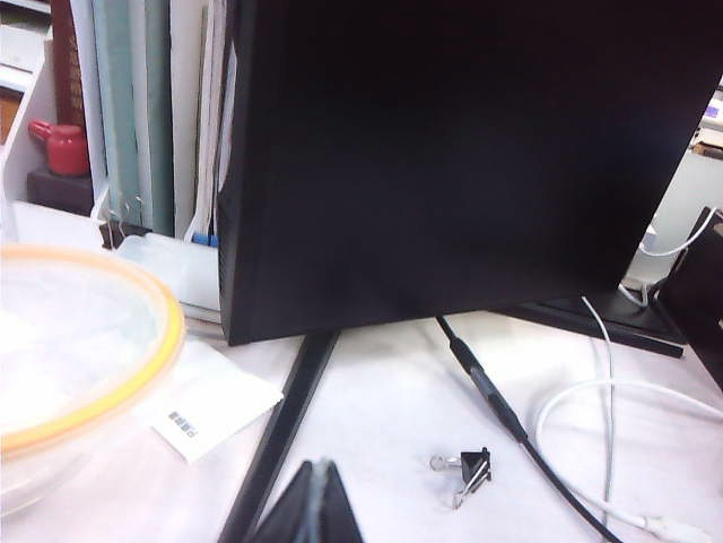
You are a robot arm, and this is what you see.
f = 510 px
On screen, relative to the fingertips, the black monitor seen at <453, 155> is higher.
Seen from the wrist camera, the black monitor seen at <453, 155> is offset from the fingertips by 5.6 centimetres right.
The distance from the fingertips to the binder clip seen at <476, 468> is 23.0 centimetres.
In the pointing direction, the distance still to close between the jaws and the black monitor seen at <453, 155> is 23.8 centimetres.
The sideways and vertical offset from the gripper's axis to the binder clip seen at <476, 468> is 6.9 centimetres right and 16.6 centimetres down.
